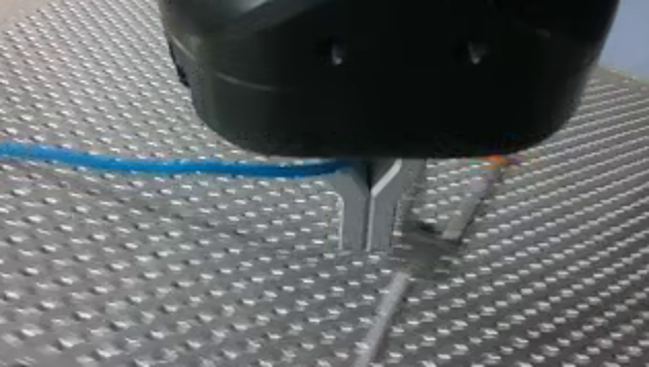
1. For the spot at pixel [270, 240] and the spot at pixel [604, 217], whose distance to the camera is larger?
The spot at pixel [604, 217]
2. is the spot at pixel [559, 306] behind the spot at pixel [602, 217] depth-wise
No
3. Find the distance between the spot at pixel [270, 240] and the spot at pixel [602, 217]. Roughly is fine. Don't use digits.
Two hundred ninety-eight millimetres
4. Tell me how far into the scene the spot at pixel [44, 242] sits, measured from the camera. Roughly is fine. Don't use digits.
Three hundred seventy millimetres
